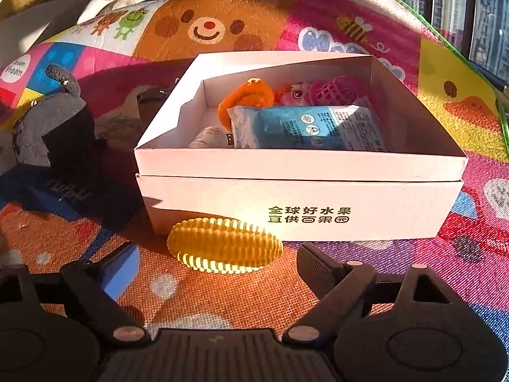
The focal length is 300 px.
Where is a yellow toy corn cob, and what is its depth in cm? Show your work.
Position in the image: (217, 245)
Edge pixels: (222, 273), (226, 219)
Apparent span = √((226 − 222)² + (273 − 219)²) = 54 px
Actual span ≈ 2.6 cm
Distance from the camera = focal length × actual span / apparent span = 300 × 2.6 / 54 = 14.4 cm
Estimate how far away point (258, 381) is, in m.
0.042
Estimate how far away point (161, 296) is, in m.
0.160
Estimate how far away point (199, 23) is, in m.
0.377
